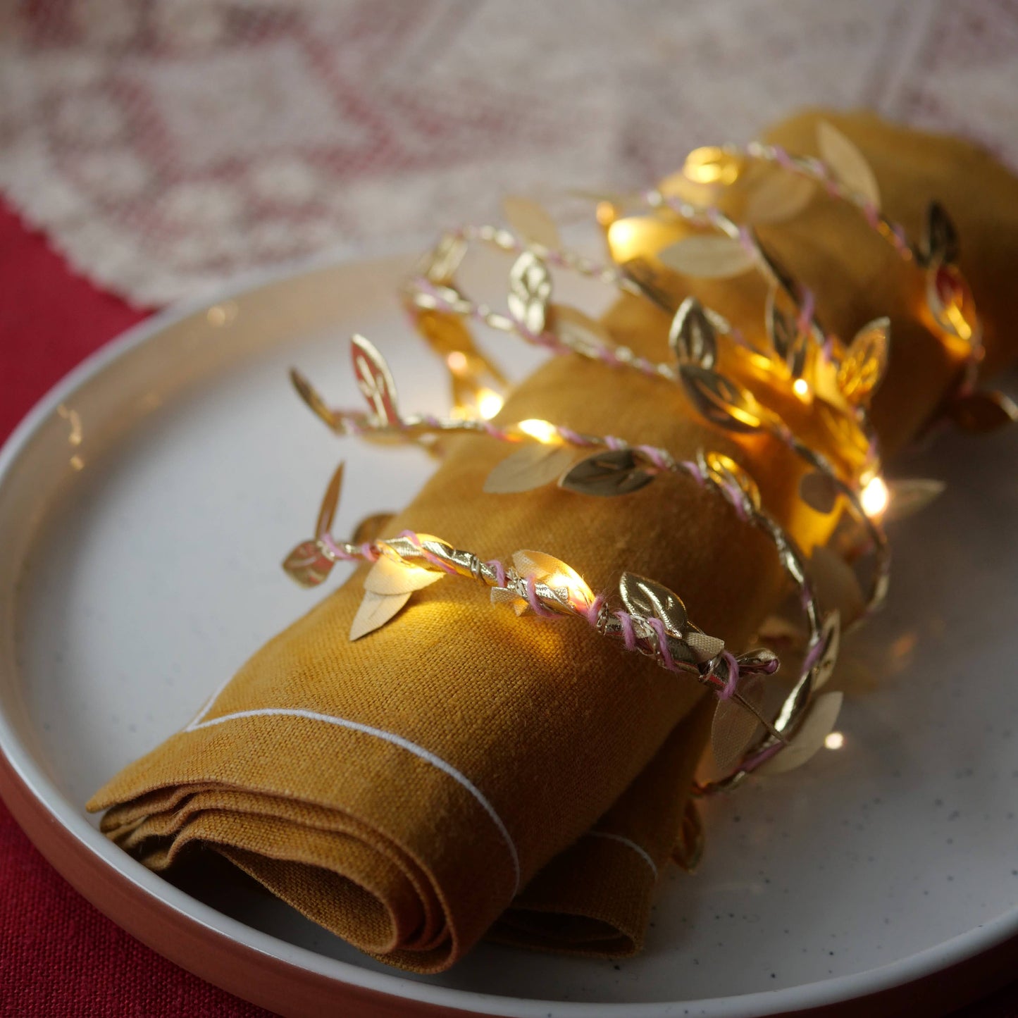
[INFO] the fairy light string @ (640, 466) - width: 5 inches
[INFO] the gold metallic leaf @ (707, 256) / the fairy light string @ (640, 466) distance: 2 inches
